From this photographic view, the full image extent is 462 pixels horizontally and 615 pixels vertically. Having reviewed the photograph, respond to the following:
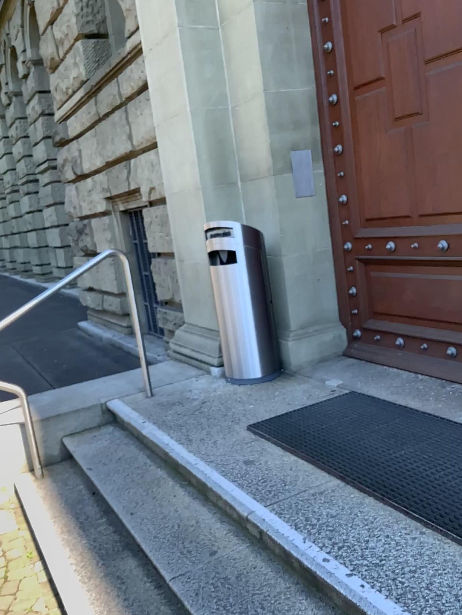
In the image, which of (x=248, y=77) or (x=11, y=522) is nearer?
(x=11, y=522)

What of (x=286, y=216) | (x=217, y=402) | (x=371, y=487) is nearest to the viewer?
(x=371, y=487)

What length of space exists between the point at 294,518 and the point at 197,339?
2431 millimetres

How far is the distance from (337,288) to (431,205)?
0.98 metres

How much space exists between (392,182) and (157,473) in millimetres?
2084

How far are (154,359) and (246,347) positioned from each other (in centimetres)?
115

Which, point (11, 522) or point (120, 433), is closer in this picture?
point (11, 522)

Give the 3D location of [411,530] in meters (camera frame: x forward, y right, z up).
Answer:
(1.98, 0.59, -0.73)

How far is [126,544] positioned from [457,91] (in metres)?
2.66

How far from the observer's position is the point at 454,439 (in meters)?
2.60

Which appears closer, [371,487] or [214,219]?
[371,487]

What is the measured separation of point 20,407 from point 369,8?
3.11 m

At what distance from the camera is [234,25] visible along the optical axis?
3.97 metres

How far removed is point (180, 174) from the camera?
424 cm

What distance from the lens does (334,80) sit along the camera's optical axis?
3.84 m

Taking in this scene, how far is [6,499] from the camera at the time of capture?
3.70m

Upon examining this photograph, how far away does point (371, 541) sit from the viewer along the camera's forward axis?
1954 mm

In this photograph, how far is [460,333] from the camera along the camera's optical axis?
3.28 m

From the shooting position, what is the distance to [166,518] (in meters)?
2.64

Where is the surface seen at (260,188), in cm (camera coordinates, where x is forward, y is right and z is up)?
(414, 20, 80)

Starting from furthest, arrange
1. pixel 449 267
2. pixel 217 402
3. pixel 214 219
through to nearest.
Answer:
pixel 214 219
pixel 217 402
pixel 449 267

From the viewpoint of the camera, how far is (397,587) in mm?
1714

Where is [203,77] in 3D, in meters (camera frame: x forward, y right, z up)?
(4.09, -0.18, 1.52)
